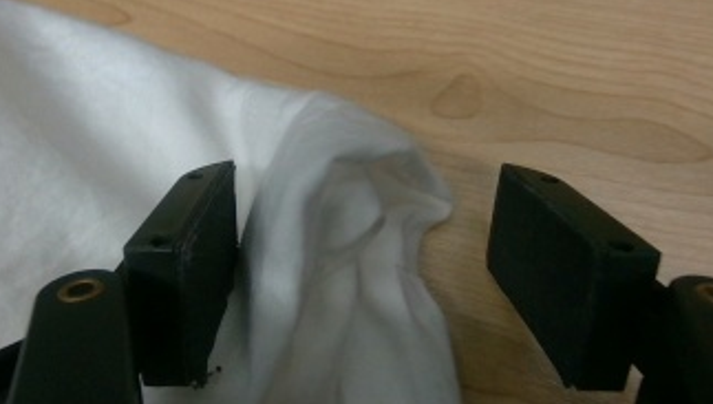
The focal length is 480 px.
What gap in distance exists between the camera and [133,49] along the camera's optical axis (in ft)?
0.420

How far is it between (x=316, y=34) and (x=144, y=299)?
0.097 m

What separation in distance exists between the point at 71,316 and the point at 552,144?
110 mm

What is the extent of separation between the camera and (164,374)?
0.235 feet

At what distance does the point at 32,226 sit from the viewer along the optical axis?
0.330 feet

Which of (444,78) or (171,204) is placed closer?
(171,204)

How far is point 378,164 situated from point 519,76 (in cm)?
5.4

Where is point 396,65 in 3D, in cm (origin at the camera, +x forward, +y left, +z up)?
(13.3, -1.1, 3.8)

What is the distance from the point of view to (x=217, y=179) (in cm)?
8.8

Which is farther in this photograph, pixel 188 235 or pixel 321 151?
pixel 321 151

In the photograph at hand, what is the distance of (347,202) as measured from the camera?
3.88 inches

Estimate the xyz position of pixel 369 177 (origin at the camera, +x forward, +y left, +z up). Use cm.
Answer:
(10.1, -0.3, 0.5)

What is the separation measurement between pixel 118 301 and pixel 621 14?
0.142m

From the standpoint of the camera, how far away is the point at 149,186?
4.17 inches

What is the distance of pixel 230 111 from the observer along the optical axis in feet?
0.377

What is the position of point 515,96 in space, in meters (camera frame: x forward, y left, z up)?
(0.128, -0.041, 0.028)

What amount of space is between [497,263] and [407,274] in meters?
0.026

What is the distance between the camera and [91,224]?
0.325 ft

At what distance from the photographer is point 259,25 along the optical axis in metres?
0.141

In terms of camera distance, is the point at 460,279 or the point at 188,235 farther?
the point at 460,279

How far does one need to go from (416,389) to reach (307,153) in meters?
0.050
